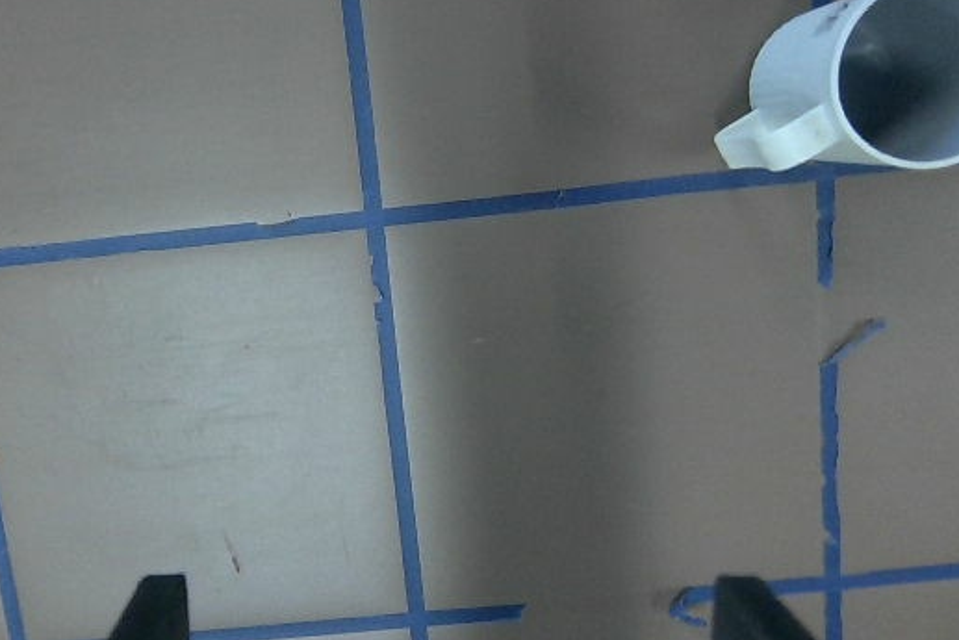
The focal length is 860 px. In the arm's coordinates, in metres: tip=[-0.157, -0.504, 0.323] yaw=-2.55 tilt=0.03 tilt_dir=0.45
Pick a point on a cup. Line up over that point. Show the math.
Cup: at (861, 80)
Spot straight below the gripper: (421, 327)
Gap right in the picture ≈ 0.230 m
Gap up in the picture ≈ 0.127 m
Picture right, in the arm's axes = (cos(yaw), sin(yaw)) = (cos(-2.55), sin(-2.55)) = (-0.830, -0.558)
Picture up, in the arm's axes = (-sin(yaw), cos(yaw)) = (0.558, -0.830)
Move = gap right × picture right + gap up × picture up = 0.230 × (-0.830, -0.558) + 0.127 × (0.558, -0.830) = (-0.120, -0.234) m
New position = tip + move = (-0.157, -0.504) + (-0.120, -0.234) = (-0.277, -0.738) m
Length of the move = √((-0.120)² + (-0.234)²) = 0.263 m
Lined up to begin with (within 0.02 m)? 0.263 ≥ 0.02, so no
